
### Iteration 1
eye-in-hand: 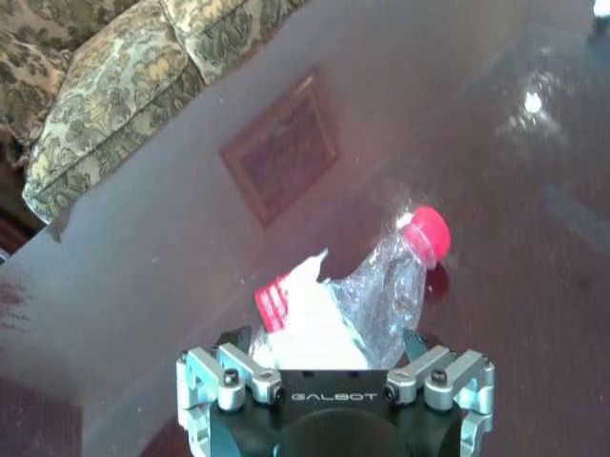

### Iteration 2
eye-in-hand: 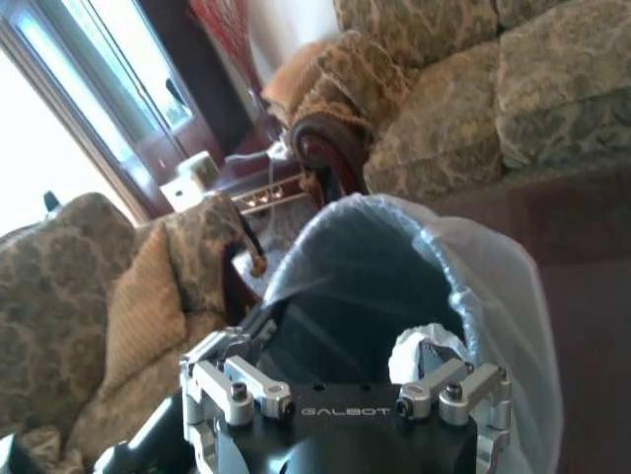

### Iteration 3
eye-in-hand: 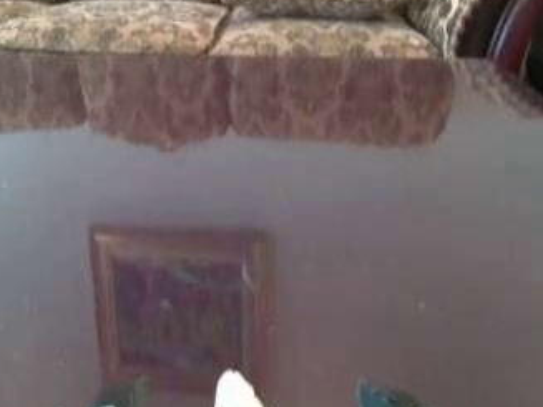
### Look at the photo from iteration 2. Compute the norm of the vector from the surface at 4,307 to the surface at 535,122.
202.5 cm.

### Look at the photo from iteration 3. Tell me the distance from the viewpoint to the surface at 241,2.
134.9 cm.

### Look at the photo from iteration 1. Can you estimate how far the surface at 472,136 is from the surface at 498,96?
4.5 cm.

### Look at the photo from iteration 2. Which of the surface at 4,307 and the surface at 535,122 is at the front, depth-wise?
The surface at 535,122.

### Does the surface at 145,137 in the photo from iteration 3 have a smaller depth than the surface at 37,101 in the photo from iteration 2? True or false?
True.

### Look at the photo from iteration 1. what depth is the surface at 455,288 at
22.0 cm.

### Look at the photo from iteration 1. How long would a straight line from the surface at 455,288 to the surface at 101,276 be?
40.5 cm.

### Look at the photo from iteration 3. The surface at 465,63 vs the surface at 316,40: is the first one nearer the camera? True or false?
True.

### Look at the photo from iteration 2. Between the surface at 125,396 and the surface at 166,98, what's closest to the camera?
The surface at 125,396.

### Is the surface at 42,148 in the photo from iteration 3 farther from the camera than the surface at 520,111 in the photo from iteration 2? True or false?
False.

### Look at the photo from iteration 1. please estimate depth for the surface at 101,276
38.9 cm.

